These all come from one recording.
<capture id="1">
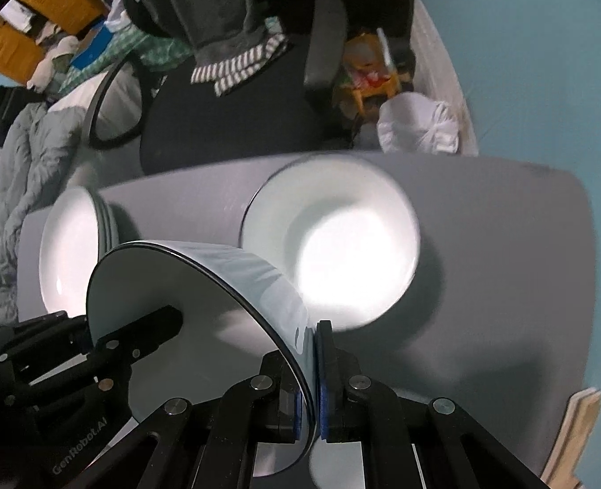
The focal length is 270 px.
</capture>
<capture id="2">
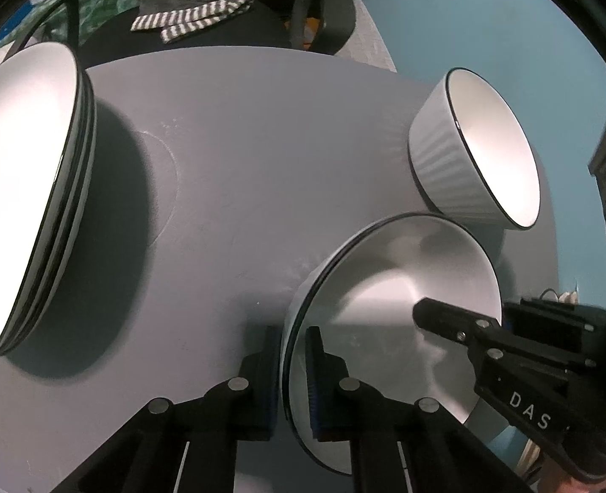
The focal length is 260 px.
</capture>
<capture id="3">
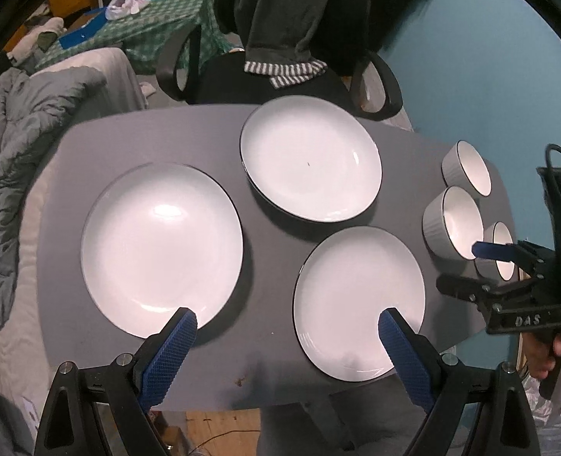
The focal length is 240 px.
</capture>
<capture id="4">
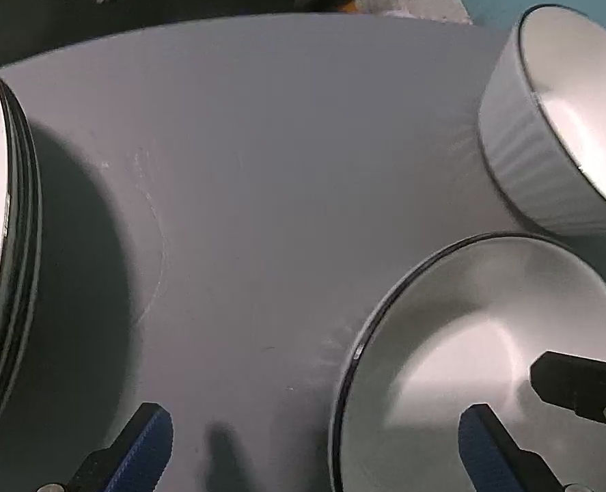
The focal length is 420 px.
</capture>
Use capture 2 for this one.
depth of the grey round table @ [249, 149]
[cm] ~13.1 cm
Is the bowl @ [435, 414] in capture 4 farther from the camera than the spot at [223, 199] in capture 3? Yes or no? no
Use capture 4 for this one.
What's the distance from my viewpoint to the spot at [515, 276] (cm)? ~12.9 cm
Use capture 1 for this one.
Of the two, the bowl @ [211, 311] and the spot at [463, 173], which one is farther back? the spot at [463, 173]
